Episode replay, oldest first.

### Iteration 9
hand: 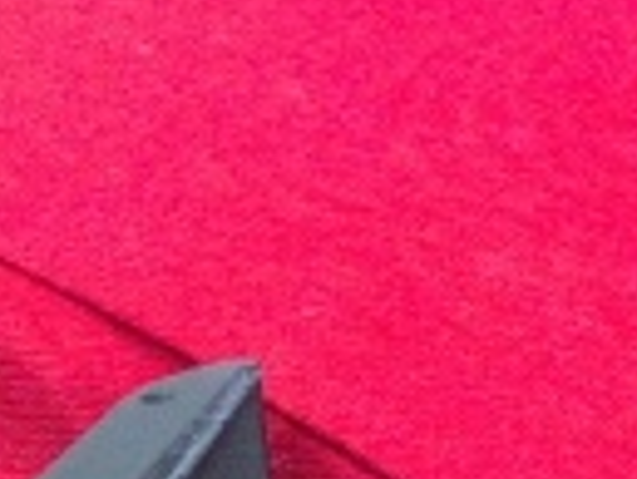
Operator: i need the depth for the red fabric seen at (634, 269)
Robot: 4.5 inches
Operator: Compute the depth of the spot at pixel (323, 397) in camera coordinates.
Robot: 4.1 inches

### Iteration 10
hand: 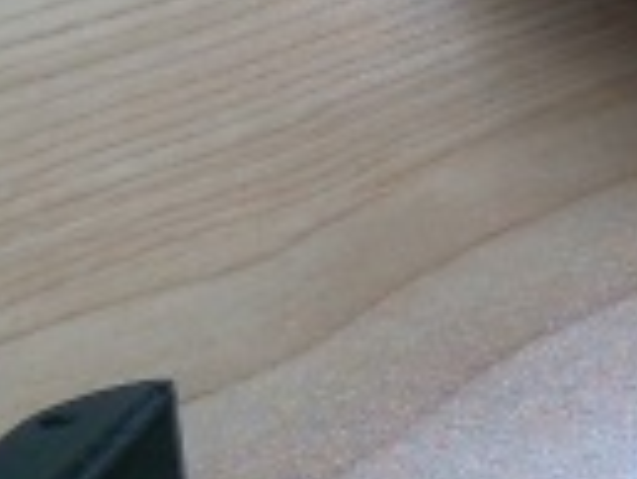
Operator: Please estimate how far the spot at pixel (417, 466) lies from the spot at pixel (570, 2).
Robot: 2.5 inches
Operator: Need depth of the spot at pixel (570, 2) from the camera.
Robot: 5.3 inches
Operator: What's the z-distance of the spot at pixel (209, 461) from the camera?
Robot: 4.3 inches
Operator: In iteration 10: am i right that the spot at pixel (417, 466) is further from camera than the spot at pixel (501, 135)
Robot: nope
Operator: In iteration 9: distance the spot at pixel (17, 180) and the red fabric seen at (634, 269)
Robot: 2.8 inches
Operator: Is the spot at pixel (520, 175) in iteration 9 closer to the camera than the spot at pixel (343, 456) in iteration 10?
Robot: nope
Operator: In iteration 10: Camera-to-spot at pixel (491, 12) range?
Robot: 5.4 inches
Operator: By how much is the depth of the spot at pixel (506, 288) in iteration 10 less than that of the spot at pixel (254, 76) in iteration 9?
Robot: 1.4 inches
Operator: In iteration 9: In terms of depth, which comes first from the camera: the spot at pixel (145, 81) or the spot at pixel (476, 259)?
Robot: the spot at pixel (476, 259)
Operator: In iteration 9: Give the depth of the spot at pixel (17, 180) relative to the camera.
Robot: 5.3 inches
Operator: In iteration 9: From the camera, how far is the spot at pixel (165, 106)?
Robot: 5.7 inches
